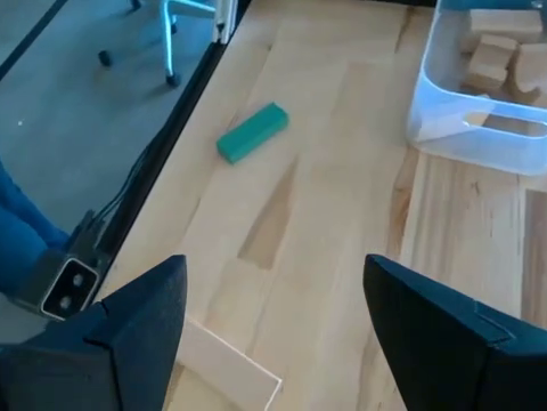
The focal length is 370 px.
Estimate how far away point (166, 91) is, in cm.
152.7
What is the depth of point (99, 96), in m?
1.57
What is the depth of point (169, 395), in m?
0.27
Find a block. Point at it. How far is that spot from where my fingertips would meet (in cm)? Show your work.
Where the fingertips would meet: at (280, 268), depth ≈ 10.9 cm
Block: at (266, 123), depth ≈ 35.7 cm
Forward = object depth − fingertip depth = 35.7 − 10.9 = 24.8 cm
Right of the fingertips ≈ 1.0 cm
Down from the fingertips ≈ -9.7 cm
Straight-line distance = √(forward² + right² + down²) = √(24.8² + 1.0² + (-9.7)²) = 26.6 cm
